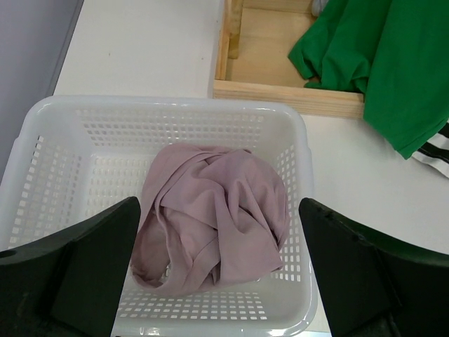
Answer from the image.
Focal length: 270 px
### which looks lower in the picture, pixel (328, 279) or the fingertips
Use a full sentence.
In the picture, pixel (328, 279) appears lower than the fingertips.

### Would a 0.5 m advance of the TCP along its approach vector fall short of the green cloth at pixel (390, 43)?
no

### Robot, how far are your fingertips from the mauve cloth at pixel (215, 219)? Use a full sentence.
The mauve cloth at pixel (215, 219) lies roughly 0.165 m from the fingertips.

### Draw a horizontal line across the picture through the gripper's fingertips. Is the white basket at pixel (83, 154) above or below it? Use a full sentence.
In the picture, the white basket at pixel (83, 154) is above the gripper's fingertips.

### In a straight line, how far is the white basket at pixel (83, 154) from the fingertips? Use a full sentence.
The white basket is located 0.339 m from the end effector's fingertips.

